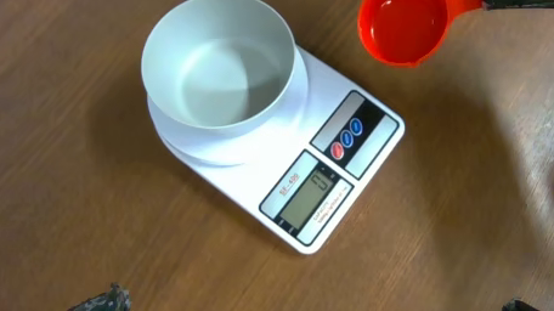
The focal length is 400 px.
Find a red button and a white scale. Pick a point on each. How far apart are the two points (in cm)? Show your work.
Red button: pixel (338, 151), depth ~ 35.3 cm
White scale: pixel (292, 169), depth ~ 34.5 cm
Difference across the image ~ 4.4 cm
Depth difference = 35.3 - 34.5 = 0.8 cm
Distance = sqrt(difference across the image**2 + depth difference**2) = sqrt(4.4**2 + 0.8**2) = 4.5 cm
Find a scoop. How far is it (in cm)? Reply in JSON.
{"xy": [411, 9], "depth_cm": 26.4}
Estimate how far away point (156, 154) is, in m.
0.374
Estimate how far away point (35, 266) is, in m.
0.345
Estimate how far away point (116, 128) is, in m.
0.382
